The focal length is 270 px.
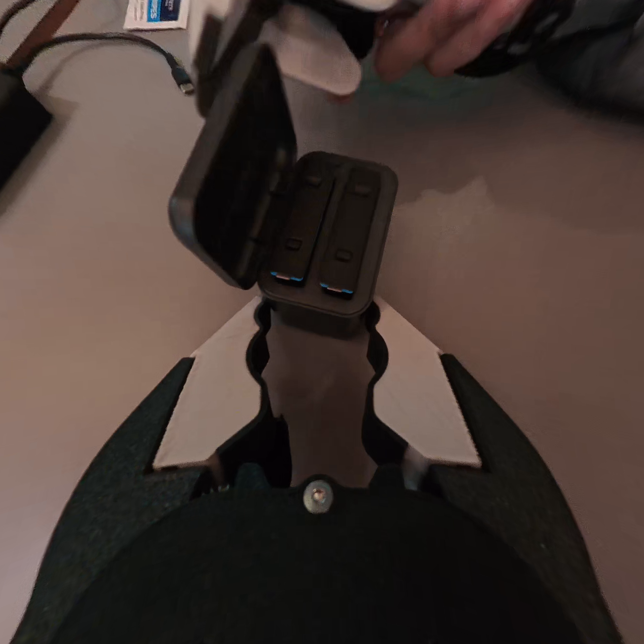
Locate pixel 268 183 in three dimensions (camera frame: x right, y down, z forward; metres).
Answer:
(-0.022, -0.057, 0.110)

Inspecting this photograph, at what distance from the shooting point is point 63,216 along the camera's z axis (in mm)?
179

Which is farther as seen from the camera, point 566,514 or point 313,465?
point 313,465

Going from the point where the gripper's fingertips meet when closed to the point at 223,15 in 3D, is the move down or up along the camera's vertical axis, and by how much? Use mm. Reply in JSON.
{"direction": "up", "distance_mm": 90}

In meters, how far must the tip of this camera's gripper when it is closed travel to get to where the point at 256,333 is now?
0.060

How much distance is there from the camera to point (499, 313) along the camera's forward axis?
154 mm

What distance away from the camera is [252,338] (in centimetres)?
9.9

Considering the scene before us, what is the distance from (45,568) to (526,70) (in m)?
0.340

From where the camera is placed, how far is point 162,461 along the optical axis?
6.1cm

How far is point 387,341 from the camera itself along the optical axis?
98mm

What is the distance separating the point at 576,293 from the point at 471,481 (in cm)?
15.9

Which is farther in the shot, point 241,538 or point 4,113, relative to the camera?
point 4,113

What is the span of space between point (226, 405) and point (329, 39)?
16.8cm

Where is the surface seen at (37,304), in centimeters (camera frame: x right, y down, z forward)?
(-17.3, -1.0, 16.4)

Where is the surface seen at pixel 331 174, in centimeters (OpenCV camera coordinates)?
(0.4, -6.5, 12.0)

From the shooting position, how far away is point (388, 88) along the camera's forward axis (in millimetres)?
201

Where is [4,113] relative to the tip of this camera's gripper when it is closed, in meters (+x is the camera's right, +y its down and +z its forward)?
(-0.205, -0.120, 0.022)

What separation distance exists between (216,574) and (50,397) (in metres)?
0.172

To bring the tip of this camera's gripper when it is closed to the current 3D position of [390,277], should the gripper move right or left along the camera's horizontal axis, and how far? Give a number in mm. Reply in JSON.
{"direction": "right", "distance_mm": 41}

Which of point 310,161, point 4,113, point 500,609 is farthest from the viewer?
point 4,113

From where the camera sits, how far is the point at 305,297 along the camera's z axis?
0.358ft

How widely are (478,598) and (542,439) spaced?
0.132 metres

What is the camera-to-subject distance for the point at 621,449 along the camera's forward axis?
0.134 m

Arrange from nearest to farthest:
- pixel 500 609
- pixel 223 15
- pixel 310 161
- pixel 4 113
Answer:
pixel 500 609, pixel 223 15, pixel 310 161, pixel 4 113

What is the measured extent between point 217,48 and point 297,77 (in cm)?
3.9

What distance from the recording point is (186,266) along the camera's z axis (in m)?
0.168
